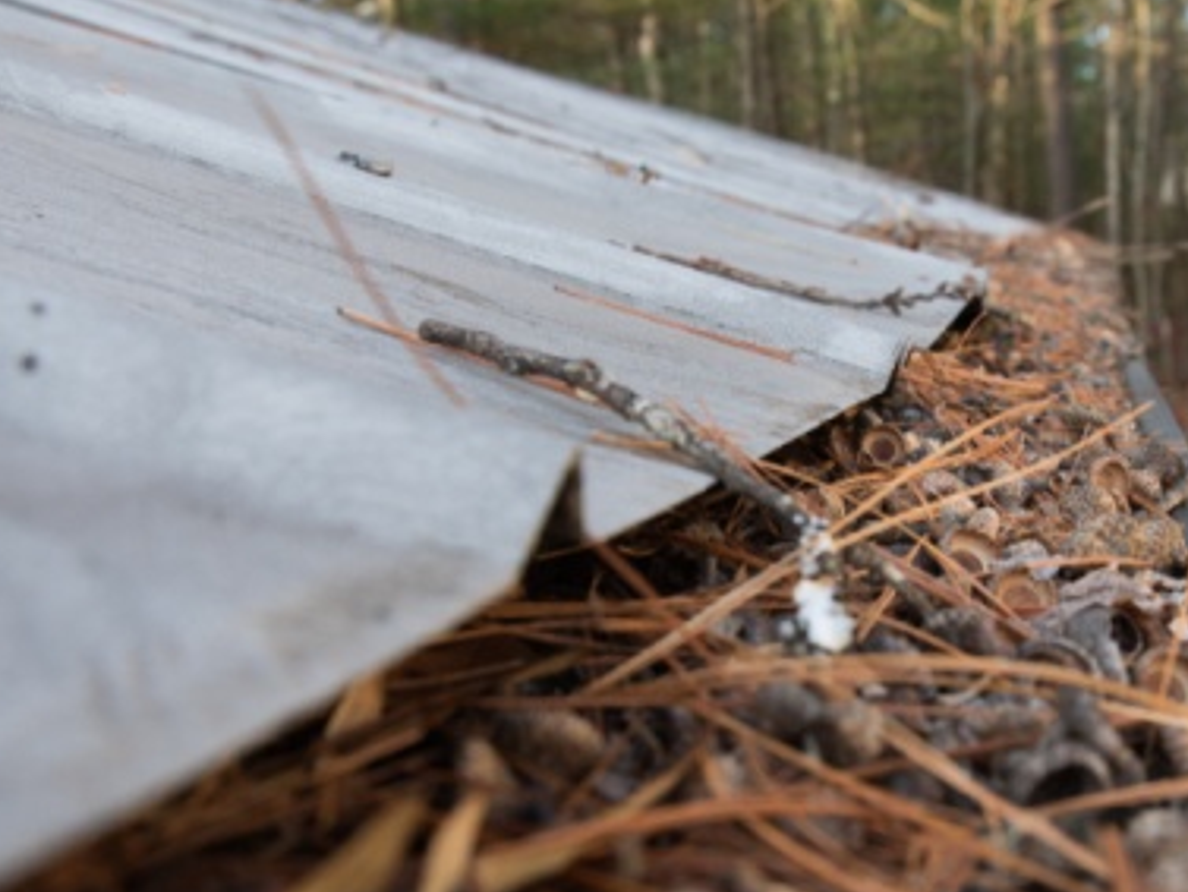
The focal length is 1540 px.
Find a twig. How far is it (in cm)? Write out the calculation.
Pixel: (691, 452)
Endpoints: (426, 319), (852, 625)
Span in the image = √((852 - 426)² + (625 - 319)²) = 525 px
Physical span ≈ 9.7 cm
Distance = focal length × physical span / span in the image = 1540 × 9.7 / 525 = 28.5 cm
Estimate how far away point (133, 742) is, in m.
0.159
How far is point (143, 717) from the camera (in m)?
0.161
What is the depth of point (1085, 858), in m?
0.224
